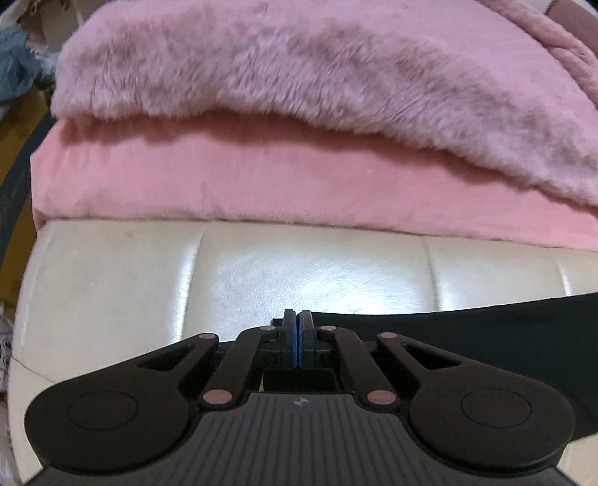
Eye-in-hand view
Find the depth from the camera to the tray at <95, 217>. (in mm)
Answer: not in view
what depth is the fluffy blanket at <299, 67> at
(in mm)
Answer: approximately 164 mm
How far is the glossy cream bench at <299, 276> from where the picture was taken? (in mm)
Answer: approximately 199 mm
